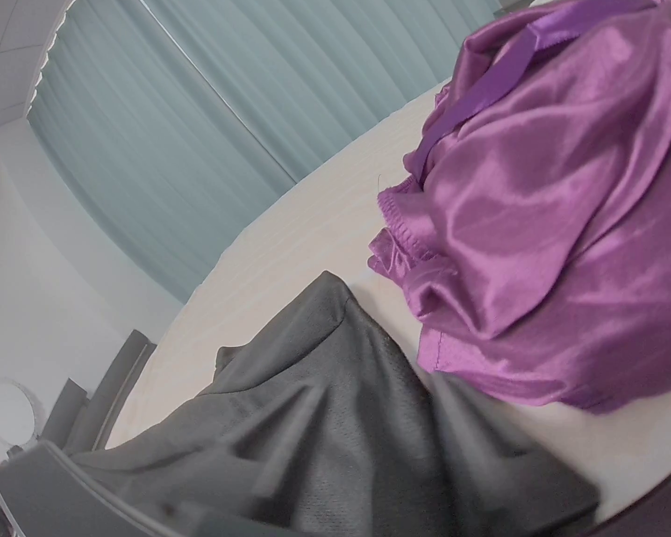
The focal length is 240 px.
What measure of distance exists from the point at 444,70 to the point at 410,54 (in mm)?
204

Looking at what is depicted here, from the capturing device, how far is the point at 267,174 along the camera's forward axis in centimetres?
141.9

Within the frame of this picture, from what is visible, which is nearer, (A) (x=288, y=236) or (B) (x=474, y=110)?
(B) (x=474, y=110)

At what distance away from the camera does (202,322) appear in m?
0.457

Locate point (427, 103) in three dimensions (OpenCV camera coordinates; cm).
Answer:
(23.5, -44.2, 53.6)

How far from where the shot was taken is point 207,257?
6.118 ft

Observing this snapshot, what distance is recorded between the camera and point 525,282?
39 mm

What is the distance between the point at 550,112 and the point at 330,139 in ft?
4.595

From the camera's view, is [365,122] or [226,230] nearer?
[365,122]

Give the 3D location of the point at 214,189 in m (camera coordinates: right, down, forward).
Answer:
(-0.818, -0.509, 1.515)

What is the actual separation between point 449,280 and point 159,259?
2419 millimetres

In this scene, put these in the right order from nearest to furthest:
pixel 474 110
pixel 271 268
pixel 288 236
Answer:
pixel 474 110 < pixel 271 268 < pixel 288 236

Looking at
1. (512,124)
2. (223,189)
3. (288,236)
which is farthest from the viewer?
(223,189)

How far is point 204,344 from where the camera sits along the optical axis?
0.341 metres

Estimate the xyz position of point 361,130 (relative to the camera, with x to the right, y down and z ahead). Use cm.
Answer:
(12.8, -75.4, 120.3)

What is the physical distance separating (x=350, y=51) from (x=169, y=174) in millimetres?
1389

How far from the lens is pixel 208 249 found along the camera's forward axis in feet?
5.957

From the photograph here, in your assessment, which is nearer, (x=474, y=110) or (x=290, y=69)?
(x=474, y=110)

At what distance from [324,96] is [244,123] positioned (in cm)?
48.4

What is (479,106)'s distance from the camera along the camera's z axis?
64 millimetres

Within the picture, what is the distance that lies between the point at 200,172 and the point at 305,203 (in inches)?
51.18

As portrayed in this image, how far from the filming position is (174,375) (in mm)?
361

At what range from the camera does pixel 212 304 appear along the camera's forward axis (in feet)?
1.637
